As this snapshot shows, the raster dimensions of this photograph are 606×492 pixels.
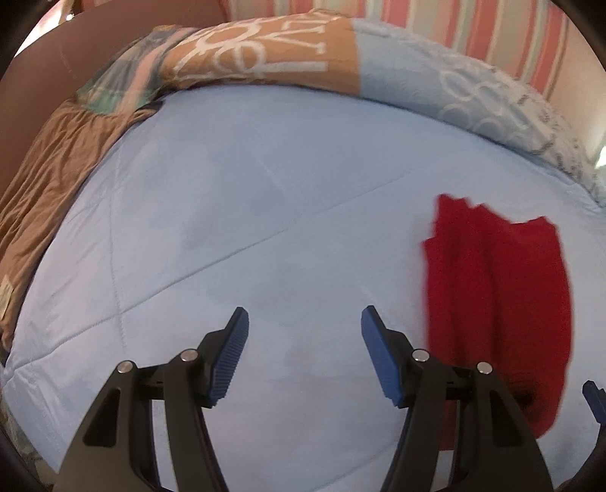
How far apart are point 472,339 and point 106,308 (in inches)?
15.47

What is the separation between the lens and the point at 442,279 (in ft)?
0.688

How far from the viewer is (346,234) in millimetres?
257

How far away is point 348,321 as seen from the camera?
0.205 meters

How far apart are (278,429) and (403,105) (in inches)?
23.58

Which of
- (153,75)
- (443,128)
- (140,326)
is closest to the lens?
(140,326)

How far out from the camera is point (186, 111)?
43.4cm

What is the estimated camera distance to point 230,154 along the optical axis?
332mm

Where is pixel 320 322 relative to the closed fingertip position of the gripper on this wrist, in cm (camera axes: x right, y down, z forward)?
(1.6, 3.3, 7.4)

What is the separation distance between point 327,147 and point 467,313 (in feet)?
0.985

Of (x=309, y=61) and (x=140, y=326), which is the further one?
(x=309, y=61)

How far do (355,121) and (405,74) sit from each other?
0.185 metres

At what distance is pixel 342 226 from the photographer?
261 millimetres

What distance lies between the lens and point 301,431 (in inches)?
5.90

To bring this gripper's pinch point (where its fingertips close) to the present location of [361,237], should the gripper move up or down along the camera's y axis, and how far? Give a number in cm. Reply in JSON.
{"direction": "up", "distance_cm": 4.7}

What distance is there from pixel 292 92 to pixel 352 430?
0.605 m

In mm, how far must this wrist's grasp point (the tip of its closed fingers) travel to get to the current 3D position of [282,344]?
82

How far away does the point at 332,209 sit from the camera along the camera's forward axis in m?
0.275

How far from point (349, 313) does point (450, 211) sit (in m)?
0.163

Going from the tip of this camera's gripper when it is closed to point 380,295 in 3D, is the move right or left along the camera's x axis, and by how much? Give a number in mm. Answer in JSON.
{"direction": "right", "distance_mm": 76}

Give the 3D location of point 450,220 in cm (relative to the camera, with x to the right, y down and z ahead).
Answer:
(16.5, -3.1, 22.3)

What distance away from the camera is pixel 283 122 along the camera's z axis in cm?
38.1

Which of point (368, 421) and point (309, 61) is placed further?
point (309, 61)

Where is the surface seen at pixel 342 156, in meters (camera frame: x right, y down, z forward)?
(0.059, -0.137, 0.328)

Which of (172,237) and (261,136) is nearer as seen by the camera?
(172,237)

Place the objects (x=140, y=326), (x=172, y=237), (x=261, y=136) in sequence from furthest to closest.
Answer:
(x=261, y=136)
(x=172, y=237)
(x=140, y=326)

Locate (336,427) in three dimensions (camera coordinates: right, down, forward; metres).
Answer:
(0.028, 0.151, 0.152)
